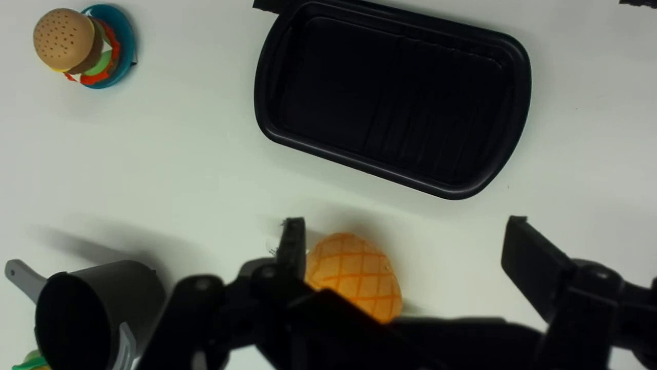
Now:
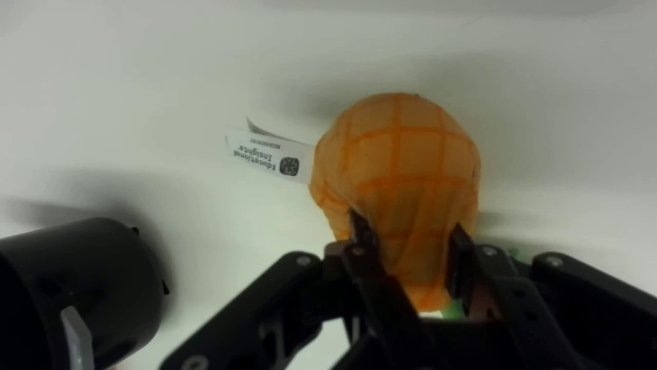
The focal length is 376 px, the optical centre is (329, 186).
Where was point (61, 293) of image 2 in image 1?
[118, 312]
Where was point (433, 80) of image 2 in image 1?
[355, 225]
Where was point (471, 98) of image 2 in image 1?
[372, 239]
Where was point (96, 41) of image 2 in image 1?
[156, 148]
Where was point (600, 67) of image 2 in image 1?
[430, 239]
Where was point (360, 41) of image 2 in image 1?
[321, 195]
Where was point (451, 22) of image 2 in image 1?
[367, 199]
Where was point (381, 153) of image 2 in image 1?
[320, 273]
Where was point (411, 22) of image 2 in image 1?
[348, 193]
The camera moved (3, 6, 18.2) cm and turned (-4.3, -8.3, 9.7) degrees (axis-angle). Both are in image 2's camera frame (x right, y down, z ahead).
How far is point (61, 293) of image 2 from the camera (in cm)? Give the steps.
Same point in image 1: (118, 312)
Lens distortion: small
Corrected for the turn = (118, 312) rotated by (4.3, 8.3, -9.7) degrees = (208, 301)
Shift in x = 208 - 61 = 147 px
Pixels from centre = 208 - 329 = -121 px
Depth = (focal length * move right - pixels from centre * move ahead) / shift = (376 * 3 - (-121) * 18.2) / 147 = (1128 - (-2202.2)) / 147 = 3330.2 / 147 = 22.7 cm
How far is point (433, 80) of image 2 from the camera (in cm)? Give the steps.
Same point in image 1: (355, 225)
Lens distortion: small
Corrected for the turn = (355, 225) rotated by (4.3, 8.3, -9.7) degrees = (414, 188)
Shift in y = 188 - 80 = 108 px
Pixels from centre = 188 - 186 = 2 px
Depth = (focal length * move down - pixels from centre * move ahead) / shift = (376 * 6 - 2 * 18.2) / 108 = (2256 - 36.4) / 108 = 2219.6 / 108 = 20.6 cm
